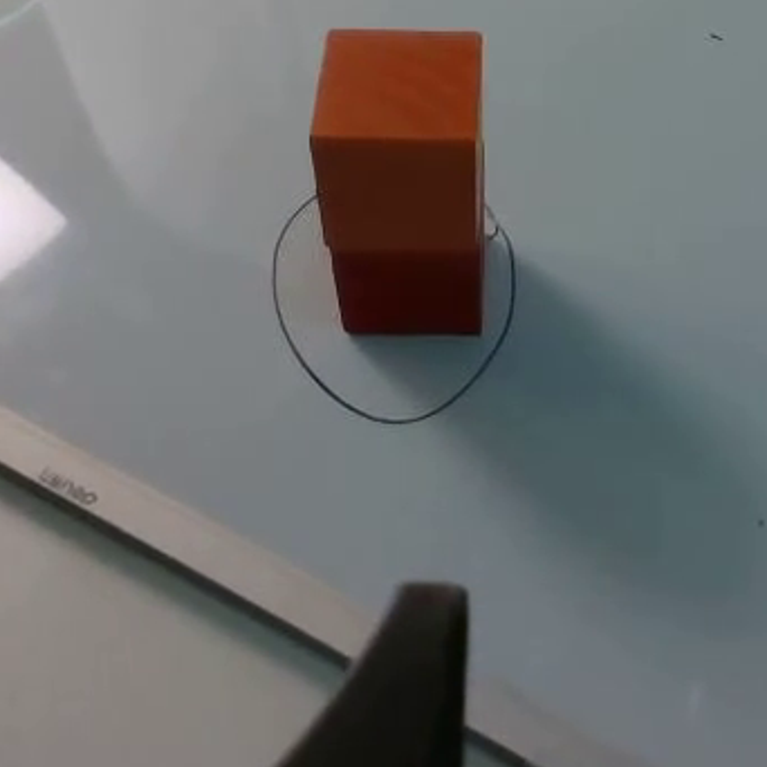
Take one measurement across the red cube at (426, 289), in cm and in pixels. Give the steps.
Real size ≈ 4.8 cm
Opposite edges: (337, 289), (481, 289)
Size in pixels = 481 − 337 = 144 px
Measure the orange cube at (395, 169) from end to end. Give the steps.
Real size ≈ 6.7 cm
Opposite edges: (395, 32), (395, 250)
Size in pixels = 250 − 32 = 218 px
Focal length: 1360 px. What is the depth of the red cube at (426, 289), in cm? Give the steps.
Distance = focal length × real size ÷ size in pixels = 1360 × 4.8 ÷ 144 = 45.3 cm
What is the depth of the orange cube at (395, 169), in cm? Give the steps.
Distance = focal length × real size ÷ size in pixels = 1360 × 6.7 ÷ 218 = 41.8 cm
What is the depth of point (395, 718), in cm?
9.2
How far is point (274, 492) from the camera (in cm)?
43.6
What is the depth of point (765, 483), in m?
0.440
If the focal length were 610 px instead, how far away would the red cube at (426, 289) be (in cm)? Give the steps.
Distance = focal length × real size ÷ size in pixels = 610 × 4.8 ÷ 144 = 20.3 cm
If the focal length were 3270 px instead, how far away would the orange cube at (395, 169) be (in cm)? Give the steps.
Distance = focal length × real size ÷ size in pixels = 3270 × 6.7 ÷ 218 = 100.5 cm
